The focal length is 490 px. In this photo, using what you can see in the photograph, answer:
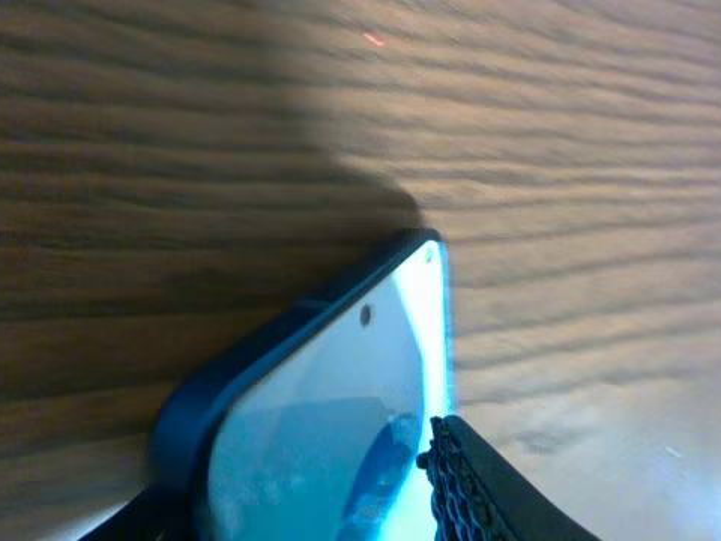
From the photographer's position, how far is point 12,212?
2.53 inches

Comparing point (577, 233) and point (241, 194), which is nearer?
point (241, 194)

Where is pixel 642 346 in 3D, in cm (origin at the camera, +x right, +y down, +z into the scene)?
(10.3, 2.8, 18.4)

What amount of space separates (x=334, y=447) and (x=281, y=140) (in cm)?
5.4

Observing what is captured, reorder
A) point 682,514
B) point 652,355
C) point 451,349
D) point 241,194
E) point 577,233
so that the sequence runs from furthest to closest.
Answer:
1. point 682,514
2. point 652,355
3. point 577,233
4. point 451,349
5. point 241,194

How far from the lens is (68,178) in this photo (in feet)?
0.221

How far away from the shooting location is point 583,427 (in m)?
0.172

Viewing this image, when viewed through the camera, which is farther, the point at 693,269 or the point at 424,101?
the point at 693,269

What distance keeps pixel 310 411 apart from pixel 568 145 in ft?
0.330

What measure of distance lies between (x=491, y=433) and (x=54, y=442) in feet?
0.363

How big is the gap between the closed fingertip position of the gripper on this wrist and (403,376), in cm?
2.0

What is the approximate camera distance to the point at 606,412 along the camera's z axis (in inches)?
7.07

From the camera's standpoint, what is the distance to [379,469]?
3.65 inches

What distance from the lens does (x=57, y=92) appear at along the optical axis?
0.211ft

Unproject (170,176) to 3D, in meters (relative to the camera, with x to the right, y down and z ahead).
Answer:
(-0.030, -0.015, 0.076)

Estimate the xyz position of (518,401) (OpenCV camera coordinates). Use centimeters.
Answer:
(4.6, 3.9, 14.6)

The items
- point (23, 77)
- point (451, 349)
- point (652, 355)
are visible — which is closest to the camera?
point (23, 77)

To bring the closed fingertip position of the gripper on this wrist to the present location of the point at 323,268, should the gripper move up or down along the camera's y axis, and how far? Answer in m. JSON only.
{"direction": "up", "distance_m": 0.034}

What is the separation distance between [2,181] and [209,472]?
0.049m

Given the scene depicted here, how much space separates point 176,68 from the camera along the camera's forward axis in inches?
2.86

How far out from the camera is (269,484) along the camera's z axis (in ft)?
0.241

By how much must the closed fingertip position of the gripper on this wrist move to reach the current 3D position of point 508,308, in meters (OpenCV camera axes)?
(0.046, -0.024, 0.038)

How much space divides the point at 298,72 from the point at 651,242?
14.2 cm

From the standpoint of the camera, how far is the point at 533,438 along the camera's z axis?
0.510 feet

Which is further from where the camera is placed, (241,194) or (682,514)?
(682,514)

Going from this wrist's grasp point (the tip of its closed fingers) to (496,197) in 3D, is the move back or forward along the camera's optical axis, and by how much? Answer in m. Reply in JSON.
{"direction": "forward", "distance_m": 0.026}

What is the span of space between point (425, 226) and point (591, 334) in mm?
85
